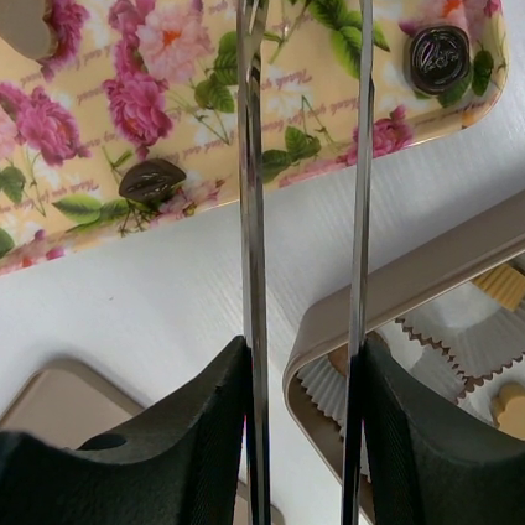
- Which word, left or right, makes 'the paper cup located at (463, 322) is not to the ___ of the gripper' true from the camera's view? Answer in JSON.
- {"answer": "left"}
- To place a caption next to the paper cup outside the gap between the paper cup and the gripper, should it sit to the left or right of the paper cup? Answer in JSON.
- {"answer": "right"}
